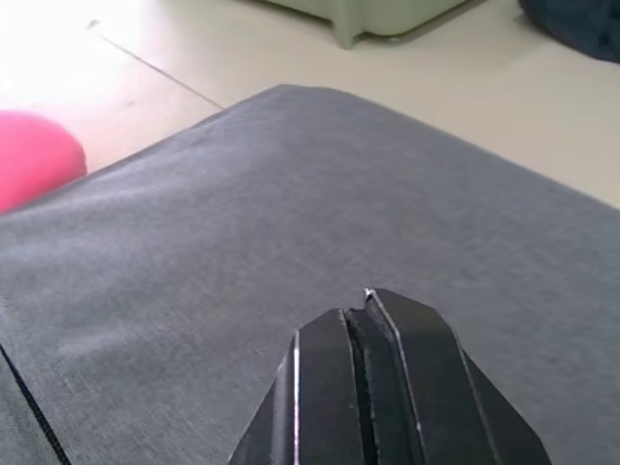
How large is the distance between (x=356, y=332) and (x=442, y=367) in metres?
0.013

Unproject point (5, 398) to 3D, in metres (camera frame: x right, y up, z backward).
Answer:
(-0.085, -0.046, -0.165)

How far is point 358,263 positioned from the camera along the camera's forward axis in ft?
0.655

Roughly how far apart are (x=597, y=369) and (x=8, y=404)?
6.31 inches

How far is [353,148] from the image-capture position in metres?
0.265

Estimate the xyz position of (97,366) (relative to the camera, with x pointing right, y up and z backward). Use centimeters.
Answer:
(-6.0, -3.8, -16.8)

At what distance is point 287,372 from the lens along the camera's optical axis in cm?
6.9

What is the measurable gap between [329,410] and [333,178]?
0.611ft

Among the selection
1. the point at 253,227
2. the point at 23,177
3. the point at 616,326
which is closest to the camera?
the point at 616,326

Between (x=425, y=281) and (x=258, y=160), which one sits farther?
(x=258, y=160)

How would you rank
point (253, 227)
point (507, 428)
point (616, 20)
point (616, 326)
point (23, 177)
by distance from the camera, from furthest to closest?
point (616, 20) > point (23, 177) > point (253, 227) > point (616, 326) > point (507, 428)

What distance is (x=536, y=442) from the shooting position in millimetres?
62

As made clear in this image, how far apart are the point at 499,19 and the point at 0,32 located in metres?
0.430

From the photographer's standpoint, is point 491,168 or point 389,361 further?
point 491,168

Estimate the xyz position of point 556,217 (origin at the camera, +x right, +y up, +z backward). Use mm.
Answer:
(87, 5, -213)

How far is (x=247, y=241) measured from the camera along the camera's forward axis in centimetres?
21.3

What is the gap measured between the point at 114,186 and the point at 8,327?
90mm

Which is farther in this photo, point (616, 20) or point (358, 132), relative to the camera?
point (616, 20)

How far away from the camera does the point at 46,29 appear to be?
54.4 centimetres

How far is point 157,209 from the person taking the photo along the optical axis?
0.236 m

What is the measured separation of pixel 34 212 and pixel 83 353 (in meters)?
0.102

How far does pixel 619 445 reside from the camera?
0.141m

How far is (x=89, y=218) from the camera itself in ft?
0.775
